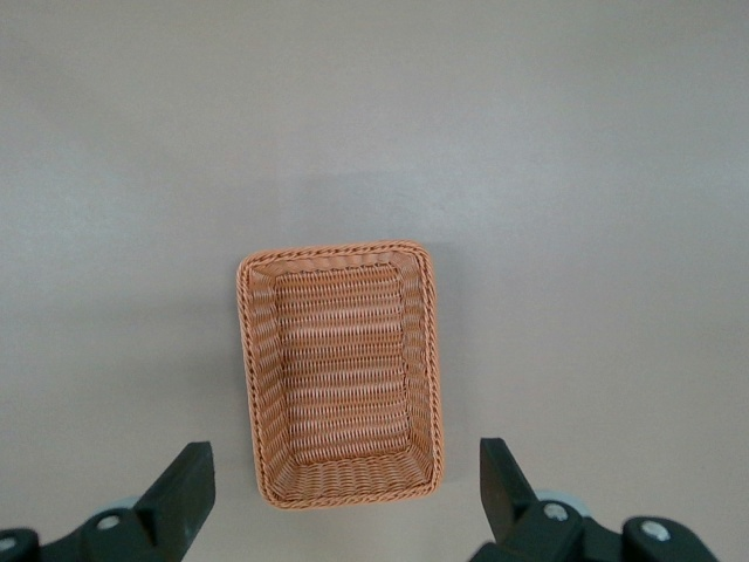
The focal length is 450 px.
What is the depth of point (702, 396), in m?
0.654
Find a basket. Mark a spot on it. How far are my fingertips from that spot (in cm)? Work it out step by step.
Where the fingertips would meet: at (347, 447), depth: about 16.4 cm
Basket: at (339, 322), depth: about 62.8 cm
Forward = object depth - fingertip depth = 62.8 - 16.4 = 46.4 cm
Right of the fingertips: about -4.1 cm
Down from the fingertips: about -0.5 cm
Distance = sqrt(forward^2 + right^2 + down^2) = sqrt(46.4^2 + (-4.1)^2 + (-0.5)^2) = 46.6 cm
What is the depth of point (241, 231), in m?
0.613
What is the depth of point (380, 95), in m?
0.601
